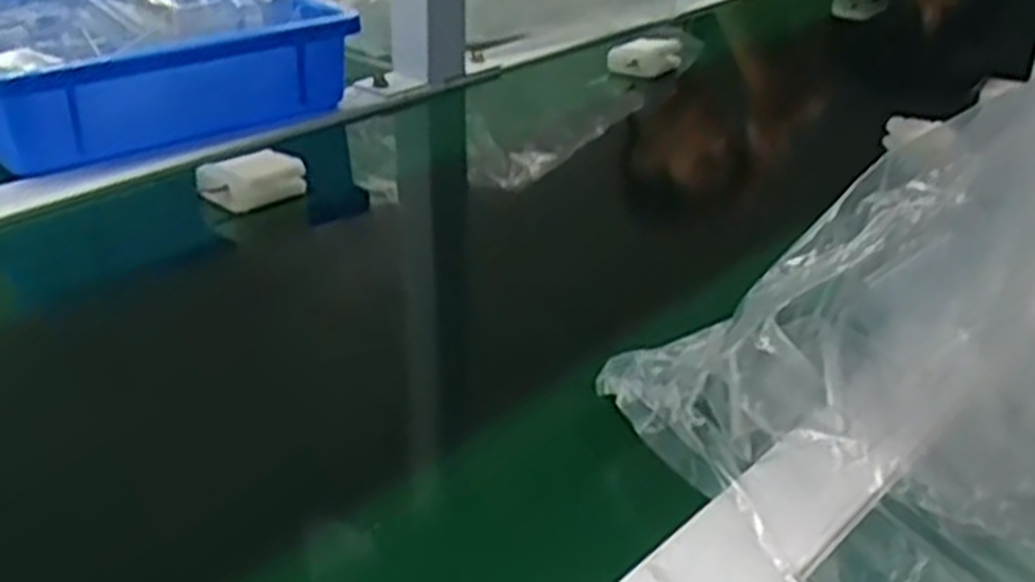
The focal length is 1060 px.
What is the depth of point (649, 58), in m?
0.82
